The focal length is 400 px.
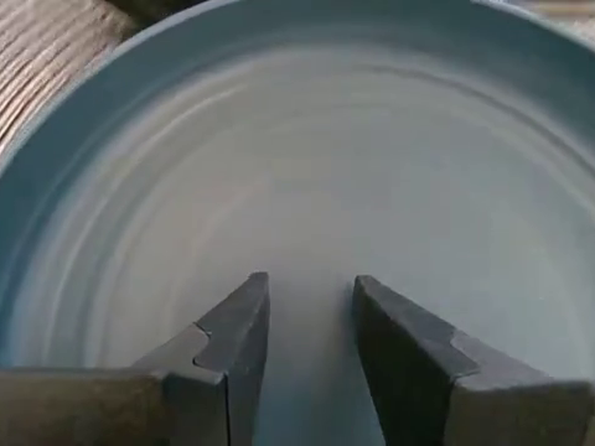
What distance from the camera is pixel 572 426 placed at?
0.038 meters

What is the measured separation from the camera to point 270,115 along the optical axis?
11.7 centimetres

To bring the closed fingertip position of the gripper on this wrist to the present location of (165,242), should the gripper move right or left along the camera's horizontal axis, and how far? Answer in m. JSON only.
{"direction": "left", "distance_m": 0.040}

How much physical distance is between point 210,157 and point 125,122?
0.025 m

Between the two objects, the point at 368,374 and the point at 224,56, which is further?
the point at 224,56

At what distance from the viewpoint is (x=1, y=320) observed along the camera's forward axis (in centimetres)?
9.6

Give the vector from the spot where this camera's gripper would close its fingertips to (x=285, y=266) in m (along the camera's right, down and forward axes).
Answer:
(-0.007, -0.008, 0.000)

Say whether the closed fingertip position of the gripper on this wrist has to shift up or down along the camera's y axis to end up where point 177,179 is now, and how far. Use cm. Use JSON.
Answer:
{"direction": "up", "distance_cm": 3.3}

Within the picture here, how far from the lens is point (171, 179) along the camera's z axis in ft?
0.364

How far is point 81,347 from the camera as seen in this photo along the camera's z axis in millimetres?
101

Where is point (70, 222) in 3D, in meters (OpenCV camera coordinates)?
(-0.061, 0.000, 0.103)

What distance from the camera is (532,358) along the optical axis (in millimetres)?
111

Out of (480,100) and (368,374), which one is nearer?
(368,374)

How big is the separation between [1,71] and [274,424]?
0.128 metres

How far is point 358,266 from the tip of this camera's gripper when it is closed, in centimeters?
1.6

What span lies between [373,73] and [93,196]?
0.088 m

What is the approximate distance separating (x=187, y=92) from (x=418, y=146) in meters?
0.069

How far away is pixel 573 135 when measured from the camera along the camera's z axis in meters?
0.124

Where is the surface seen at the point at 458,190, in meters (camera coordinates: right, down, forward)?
(0.046, -0.009, 0.119)

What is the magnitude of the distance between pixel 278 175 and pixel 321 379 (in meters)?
0.056

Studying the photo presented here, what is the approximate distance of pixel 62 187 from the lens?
4.03 inches

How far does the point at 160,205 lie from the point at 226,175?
0.066 ft

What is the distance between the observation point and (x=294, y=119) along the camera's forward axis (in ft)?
0.387

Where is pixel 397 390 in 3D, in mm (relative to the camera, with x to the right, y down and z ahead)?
(19, 32, 76)

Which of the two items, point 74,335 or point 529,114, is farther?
point 529,114
